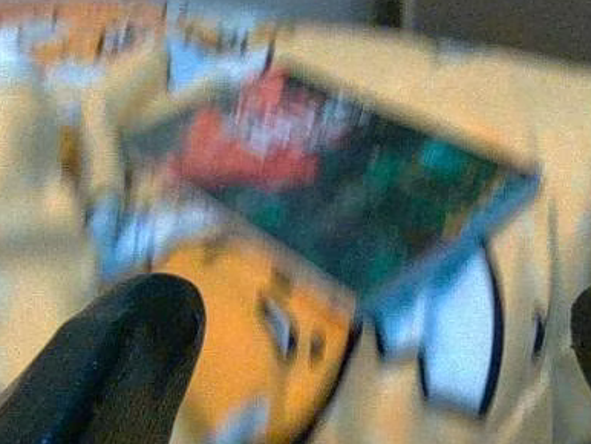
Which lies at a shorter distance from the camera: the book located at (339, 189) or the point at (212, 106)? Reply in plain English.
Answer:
The book located at (339, 189) is the nearer one.
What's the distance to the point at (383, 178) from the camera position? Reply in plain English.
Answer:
Somewhere near 34.3 cm.
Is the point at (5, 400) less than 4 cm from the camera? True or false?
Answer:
false
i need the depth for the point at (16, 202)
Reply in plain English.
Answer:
Depth: 24.3 cm.
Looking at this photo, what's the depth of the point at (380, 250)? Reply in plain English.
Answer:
Roughly 29.4 cm from the viewpoint.
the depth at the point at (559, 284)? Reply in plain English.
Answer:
Approximately 30.7 cm.
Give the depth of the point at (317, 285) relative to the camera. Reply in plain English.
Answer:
27.9 cm, roughly.
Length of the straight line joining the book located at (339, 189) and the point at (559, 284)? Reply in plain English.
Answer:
Just about 12.6 cm.
